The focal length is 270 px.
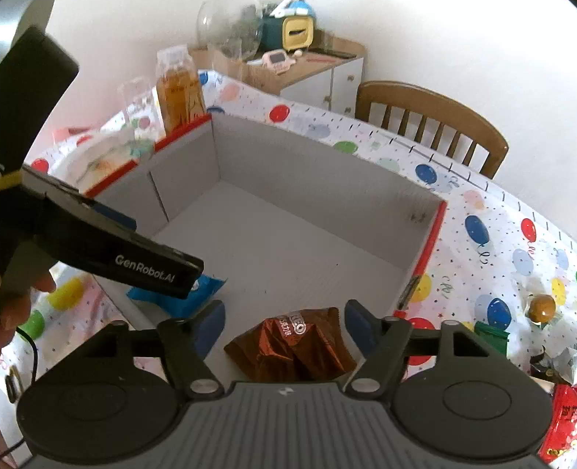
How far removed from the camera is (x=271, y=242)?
0.305 metres

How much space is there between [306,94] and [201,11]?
0.384 metres

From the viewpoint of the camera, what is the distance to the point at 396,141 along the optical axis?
443mm

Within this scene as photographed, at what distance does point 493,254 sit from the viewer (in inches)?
11.61

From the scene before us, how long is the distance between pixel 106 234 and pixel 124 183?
0.183 meters

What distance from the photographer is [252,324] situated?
0.803ft

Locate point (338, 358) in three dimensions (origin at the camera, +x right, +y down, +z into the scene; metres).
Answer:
(0.035, 0.087, 0.176)

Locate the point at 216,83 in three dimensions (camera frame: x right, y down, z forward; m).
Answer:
(-0.150, -0.320, 0.505)

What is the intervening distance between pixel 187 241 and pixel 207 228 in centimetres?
2.9

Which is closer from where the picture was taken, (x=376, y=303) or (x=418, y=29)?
(x=376, y=303)

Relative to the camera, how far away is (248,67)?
0.559 m

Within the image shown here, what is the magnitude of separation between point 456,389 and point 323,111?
553mm

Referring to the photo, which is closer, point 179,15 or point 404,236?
point 404,236

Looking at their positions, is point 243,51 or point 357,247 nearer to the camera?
point 357,247

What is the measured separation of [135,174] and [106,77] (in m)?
0.506

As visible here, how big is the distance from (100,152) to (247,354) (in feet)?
0.965

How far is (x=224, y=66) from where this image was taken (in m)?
0.521

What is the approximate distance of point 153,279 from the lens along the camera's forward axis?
4.45 inches

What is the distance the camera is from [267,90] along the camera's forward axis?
57.9cm

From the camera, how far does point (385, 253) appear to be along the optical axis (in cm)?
27.8

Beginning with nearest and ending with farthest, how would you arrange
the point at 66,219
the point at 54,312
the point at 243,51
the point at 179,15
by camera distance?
the point at 66,219, the point at 54,312, the point at 179,15, the point at 243,51

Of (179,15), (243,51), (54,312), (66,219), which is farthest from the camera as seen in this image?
(243,51)

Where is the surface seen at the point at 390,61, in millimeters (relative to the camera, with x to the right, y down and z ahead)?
(397, -676, 861)
